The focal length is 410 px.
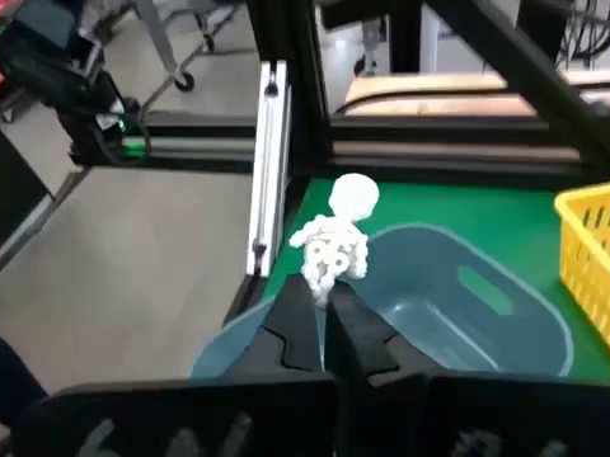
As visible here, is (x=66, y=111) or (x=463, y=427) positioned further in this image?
(x=66, y=111)

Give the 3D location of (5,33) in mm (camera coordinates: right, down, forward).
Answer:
(-253, -165, 327)

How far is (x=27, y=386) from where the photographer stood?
859 mm

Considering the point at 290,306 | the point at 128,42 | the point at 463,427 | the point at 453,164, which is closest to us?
the point at 463,427

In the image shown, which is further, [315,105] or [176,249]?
[176,249]

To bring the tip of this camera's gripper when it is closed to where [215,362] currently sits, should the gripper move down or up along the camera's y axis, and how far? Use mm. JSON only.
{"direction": "down", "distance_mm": 47}

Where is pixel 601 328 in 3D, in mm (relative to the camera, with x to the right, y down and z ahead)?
(154, 52, 222)

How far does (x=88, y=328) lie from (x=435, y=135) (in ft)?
4.132

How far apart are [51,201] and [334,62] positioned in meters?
1.580

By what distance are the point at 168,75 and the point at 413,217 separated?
2.438 meters

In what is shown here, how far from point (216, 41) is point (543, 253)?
9.134 ft

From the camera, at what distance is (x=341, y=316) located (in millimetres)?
81

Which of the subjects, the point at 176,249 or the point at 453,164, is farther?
the point at 176,249

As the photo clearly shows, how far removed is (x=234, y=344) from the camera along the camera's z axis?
205 mm

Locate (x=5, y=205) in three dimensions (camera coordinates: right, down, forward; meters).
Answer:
(-1.217, -0.096, 1.576)

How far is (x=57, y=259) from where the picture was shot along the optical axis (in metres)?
1.502

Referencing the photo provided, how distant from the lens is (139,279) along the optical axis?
1.362 meters

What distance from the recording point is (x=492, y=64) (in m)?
0.252

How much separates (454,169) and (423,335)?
14.0 cm

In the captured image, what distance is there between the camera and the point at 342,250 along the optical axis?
11.9cm

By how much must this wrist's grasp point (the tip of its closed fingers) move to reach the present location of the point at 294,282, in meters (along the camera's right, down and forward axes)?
(-0.006, -0.005, -0.007)

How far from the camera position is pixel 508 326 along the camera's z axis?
20.5 cm

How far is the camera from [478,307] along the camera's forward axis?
22.0 cm

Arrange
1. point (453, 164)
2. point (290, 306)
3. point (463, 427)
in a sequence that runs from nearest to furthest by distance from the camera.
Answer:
point (463, 427) → point (290, 306) → point (453, 164)

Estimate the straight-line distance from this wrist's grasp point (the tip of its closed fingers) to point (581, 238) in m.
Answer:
0.163

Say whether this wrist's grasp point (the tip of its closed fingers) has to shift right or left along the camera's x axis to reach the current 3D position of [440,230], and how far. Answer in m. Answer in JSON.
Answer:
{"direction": "right", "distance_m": 0.067}
